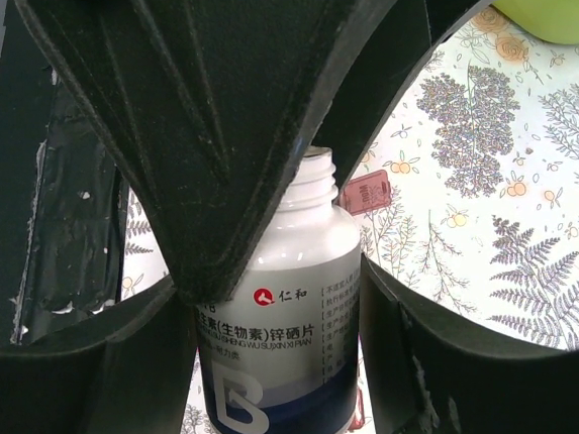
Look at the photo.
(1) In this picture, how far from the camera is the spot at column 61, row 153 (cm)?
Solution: 33.7
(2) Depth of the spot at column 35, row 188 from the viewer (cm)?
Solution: 32.7
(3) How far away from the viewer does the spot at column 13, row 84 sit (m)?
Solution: 0.357
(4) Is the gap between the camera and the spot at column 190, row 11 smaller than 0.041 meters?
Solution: no
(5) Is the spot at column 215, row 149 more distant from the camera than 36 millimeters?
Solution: yes
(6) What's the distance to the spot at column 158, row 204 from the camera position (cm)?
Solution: 8.9
